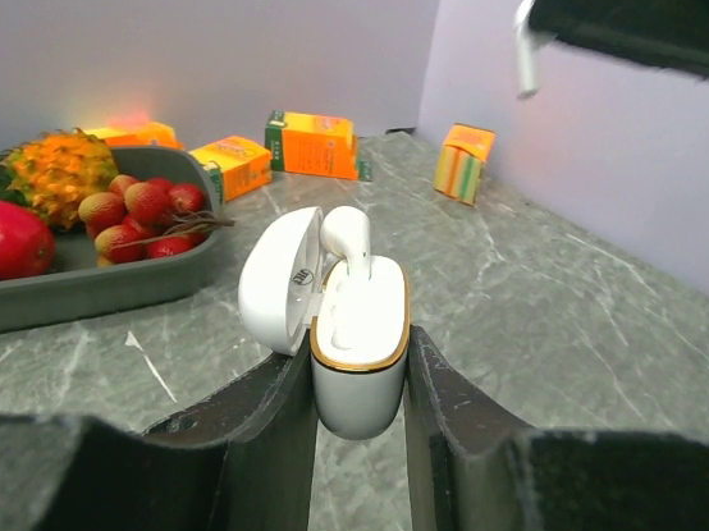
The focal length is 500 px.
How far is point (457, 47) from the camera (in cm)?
85.9
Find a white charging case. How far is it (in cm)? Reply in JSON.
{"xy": [283, 294], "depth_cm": 10.6}
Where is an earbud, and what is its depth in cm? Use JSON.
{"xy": [346, 227], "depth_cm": 13.9}
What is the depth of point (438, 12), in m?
0.866
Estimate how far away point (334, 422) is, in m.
0.116
